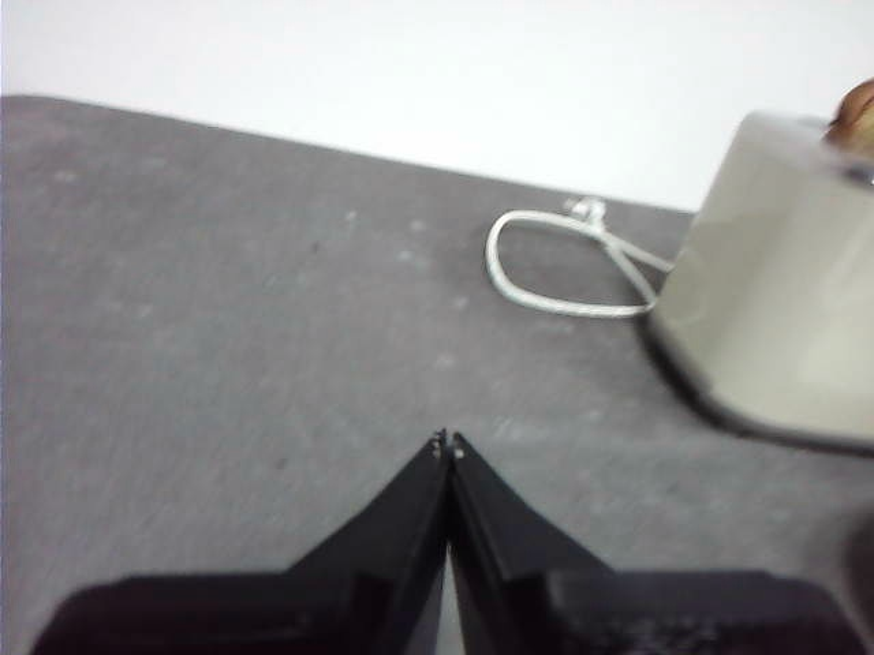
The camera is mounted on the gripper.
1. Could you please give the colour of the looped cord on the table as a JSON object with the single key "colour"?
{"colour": "white"}
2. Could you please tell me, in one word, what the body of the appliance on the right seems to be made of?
Plastic
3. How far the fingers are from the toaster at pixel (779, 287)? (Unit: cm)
30.7 centimetres
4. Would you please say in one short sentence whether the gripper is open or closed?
The gripper is closed.
